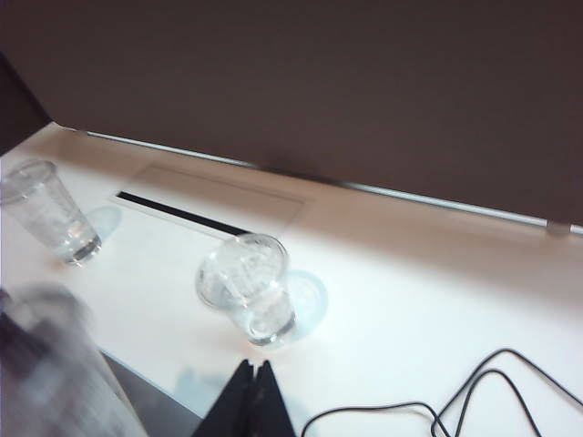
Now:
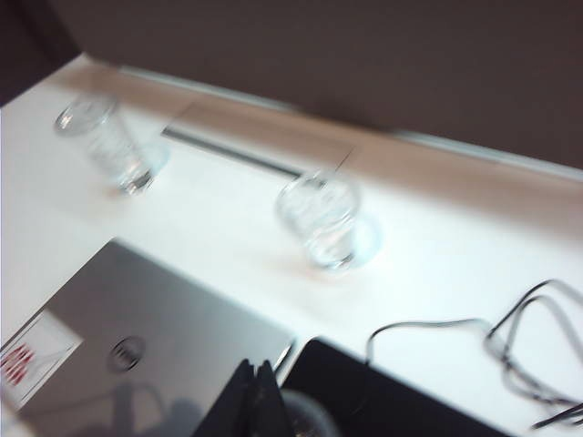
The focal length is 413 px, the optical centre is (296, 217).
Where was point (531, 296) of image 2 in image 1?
[481, 371]
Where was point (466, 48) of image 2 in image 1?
[394, 101]
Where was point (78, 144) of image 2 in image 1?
[13, 214]
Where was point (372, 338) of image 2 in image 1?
[307, 427]
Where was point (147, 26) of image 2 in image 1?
[102, 92]
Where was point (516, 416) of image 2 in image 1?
out of view
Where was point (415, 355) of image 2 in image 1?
out of view
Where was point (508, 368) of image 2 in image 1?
out of view
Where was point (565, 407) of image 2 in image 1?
out of view
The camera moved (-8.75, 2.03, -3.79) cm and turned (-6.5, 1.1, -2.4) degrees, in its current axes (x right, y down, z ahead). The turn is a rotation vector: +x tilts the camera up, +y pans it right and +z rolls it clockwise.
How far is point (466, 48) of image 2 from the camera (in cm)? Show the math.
Match in image 1: (394, 101)
Lens distortion: small
With the camera's turn undone = (394, 101) rotated by (6.5, -1.1, 2.4) degrees = (395, 54)
Shift in x = 395 - 466 = -71 px
Pixels from centre = 395 - 296 = 99 px
Depth = (focal length · move right - pixels from centre · move ahead) / shift = (413 · (-8.75) - 99 · (-3.79)) / (-71) = (-3613.75 - (-375.21)) / (-71) = -3238.54 / (-71) = 45.6 cm
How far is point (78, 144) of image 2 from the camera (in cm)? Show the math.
Match in image 1: (13, 214)
Lens distortion: small
With the camera's turn undone = (13, 214) rotated by (6.5, -1.1, 2.4) degrees = (0, 154)
Shift in x = 0 - 78 = -78 px
Pixels from centre = 0 - 296 = -296 px
Depth = (focal length · move right - pixels from centre · move ahead) / shift = (413 · (-8.75) - (-296) · (-3.79)) / (-78) = (-3613.75 - 1121.84) / (-78) = -4735.59 / (-78) = 60.7 cm
